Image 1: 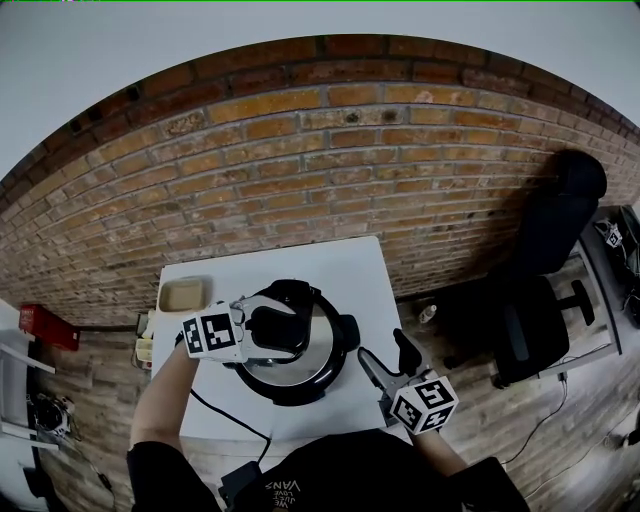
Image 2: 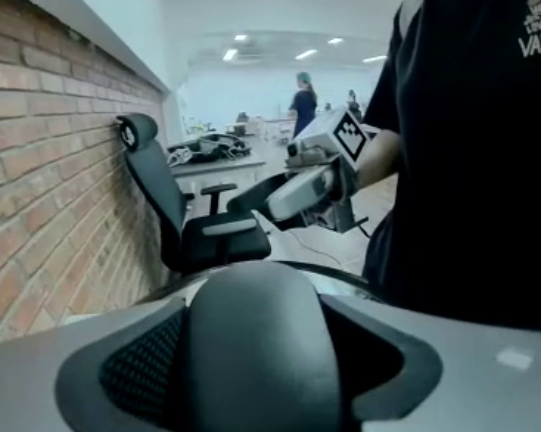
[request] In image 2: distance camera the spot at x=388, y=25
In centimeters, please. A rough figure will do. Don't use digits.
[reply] Two hundred forty-six centimetres
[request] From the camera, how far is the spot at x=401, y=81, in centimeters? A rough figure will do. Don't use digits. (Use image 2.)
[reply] Twenty-four centimetres
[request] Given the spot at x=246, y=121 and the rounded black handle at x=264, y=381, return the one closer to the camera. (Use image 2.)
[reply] The rounded black handle at x=264, y=381
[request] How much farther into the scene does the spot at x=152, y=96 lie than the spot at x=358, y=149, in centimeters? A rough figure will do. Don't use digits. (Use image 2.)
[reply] One hundred thirty-nine centimetres
